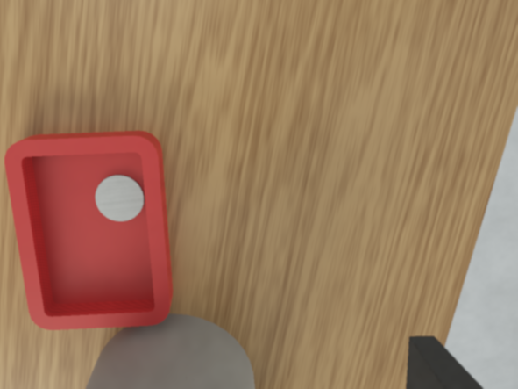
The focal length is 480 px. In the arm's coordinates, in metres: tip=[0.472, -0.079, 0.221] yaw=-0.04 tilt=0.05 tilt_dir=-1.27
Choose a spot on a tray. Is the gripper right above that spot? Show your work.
Tray: at (83, 243)
Where the gripper would land: (209, 221)
Gap right in the picture ≈ -0.063 m
Gap up in the picture ≈ -0.009 m
Picture right, in the arm's axes = (cos(yaw), sin(yaw)) = (cos(-0.04), sin(-0.04)) = (0.999, -0.040)
Picture up, in the arm's axes = (-sin(yaw), cos(yaw)) = (0.040, 0.999)
Move = gap right × picture right + gap up × picture up = -0.063 × (0.999, -0.040) + (-0.009) × (0.040, 0.999) = (-0.063, -0.006) m
New position = tip + move = (0.472, -0.079) + (-0.063, -0.006) = (0.409, -0.085) m
Length of the move = √((-0.063)² + (-0.006)²) = 0.063 m
Lined up (within 0.02 m)? 0.063 ≥ 0.02, so no
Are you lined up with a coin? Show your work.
Coin: at (119, 198)
Where the gripper would land: (209, 221)
Gap right in the picture ≈ -0.043 m
Gap up in the picture ≈ 0.015 m
Picture right, in the arm's axes = (cos(yaw), sin(yaw)) = (cos(-0.04), sin(-0.04)) = (0.999, -0.040)
Picture up, in the arm's axes = (-sin(yaw), cos(yaw)) = (0.040, 0.999)
Move = gap right × picture right + gap up × picture up = -0.043 × (0.999, -0.040) + 0.015 × (0.040, 0.999) = (-0.042, 0.017) m
New position = tip + move = (0.472, -0.079) + (-0.042, 0.017) = (0.430, -0.062) m
Length of the move = √((-0.042)² + 0.017²) = 0.045 m
Lined up (within 0.02 m)? 0.045 ≥ 0.02, so no
